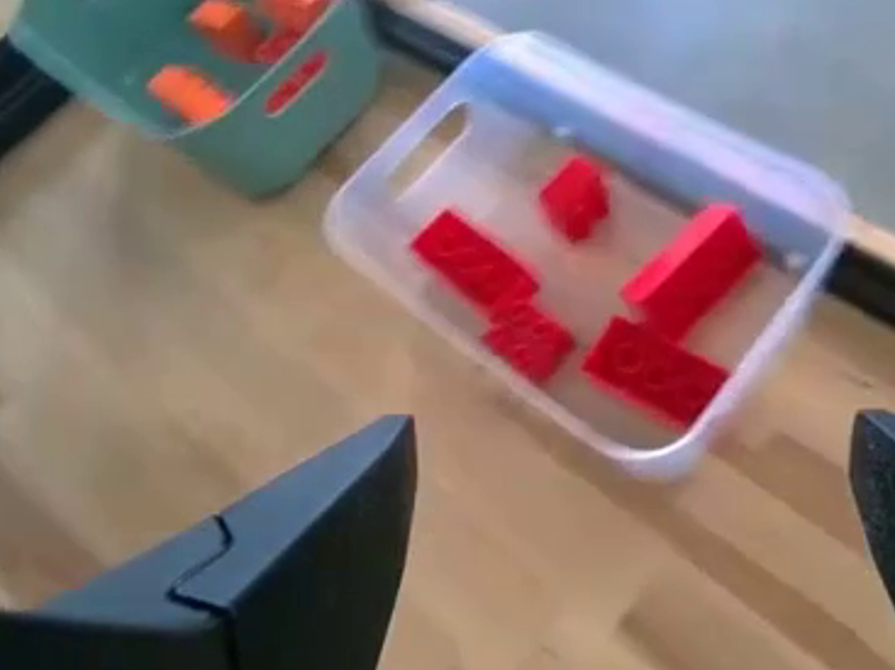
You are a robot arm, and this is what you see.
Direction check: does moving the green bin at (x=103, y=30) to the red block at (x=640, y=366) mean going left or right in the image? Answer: right
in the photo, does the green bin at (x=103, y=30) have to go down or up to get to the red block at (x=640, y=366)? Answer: down
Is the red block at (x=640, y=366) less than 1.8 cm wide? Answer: no
